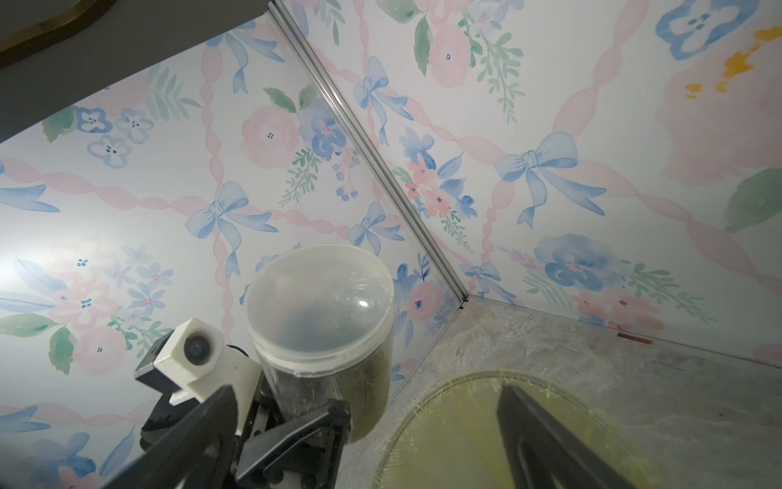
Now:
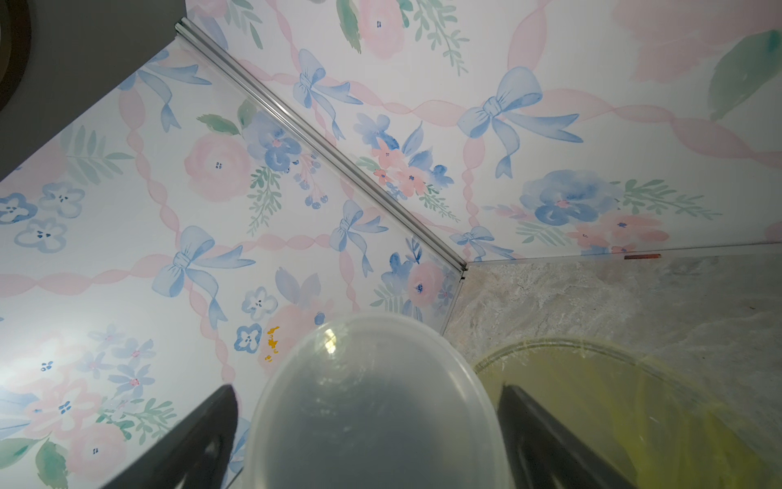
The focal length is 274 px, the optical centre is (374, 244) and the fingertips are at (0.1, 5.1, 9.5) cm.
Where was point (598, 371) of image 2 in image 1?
[558, 411]
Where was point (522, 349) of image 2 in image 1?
[497, 377]
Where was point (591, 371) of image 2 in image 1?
[552, 408]
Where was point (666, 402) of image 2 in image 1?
[606, 450]
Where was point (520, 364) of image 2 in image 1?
[492, 389]
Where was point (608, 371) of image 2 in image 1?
[567, 413]
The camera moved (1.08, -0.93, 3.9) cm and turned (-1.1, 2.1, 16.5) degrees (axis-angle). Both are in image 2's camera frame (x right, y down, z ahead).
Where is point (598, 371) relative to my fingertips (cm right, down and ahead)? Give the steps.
Same point in image 1: (558, 411)
Lens distortion: small, but non-square pixels can throw off triangulation
Depth ≈ 23.6 cm
Right of the camera ≈ 19.5 cm
Down from the camera ≈ 10.2 cm
Offset = (right, down, depth) - fingertips = (19.5, 10.2, 23.6) - (0.1, 5.1, 9.5) = (19.4, 5.1, 14.1) cm
Would closing now pinch that exact spot? no
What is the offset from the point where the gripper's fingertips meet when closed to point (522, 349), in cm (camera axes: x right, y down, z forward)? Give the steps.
Same point in image 1: (497, 377)
Lens distortion: small, but non-square pixels can throw off triangulation
Depth ≈ 28.7 cm
Right of the camera ≈ 15.6 cm
Down from the camera ≈ 10.3 cm
Offset = (right, down, depth) - fingertips = (15.6, 10.3, 28.7) - (0.1, 5.1, 9.5) = (15.5, 5.2, 19.2) cm
Would closing now pinch that exact spot? no
